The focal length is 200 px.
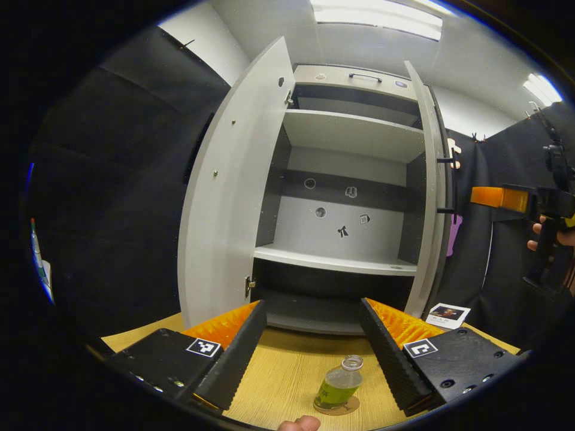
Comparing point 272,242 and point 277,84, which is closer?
point 277,84

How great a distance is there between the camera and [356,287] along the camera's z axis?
0.603m

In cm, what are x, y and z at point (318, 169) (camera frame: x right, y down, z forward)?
(11.2, -19.4, 67.7)

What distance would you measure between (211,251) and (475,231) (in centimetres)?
106.5

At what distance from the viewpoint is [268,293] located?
23.09 inches

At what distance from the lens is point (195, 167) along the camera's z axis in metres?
0.209

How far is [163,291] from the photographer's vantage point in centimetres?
79.1

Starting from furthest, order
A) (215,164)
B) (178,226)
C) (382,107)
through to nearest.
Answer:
(178,226) > (382,107) > (215,164)

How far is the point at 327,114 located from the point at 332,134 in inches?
4.13

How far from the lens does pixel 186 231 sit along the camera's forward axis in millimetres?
199

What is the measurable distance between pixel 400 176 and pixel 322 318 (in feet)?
2.045

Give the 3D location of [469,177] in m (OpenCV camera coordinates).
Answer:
(0.911, -0.233, 0.624)

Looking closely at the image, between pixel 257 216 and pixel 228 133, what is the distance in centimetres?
22.3

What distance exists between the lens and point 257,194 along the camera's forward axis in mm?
410

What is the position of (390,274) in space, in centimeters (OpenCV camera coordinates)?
(22.9, 15.3, 36.6)

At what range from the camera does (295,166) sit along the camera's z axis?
692 millimetres

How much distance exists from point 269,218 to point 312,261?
243 millimetres

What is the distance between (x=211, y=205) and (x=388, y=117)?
2.268 ft

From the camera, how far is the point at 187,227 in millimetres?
200

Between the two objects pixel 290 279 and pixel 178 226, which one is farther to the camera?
pixel 178 226

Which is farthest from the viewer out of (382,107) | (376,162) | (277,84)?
(376,162)

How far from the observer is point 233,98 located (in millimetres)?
232

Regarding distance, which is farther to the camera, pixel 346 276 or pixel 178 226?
pixel 178 226
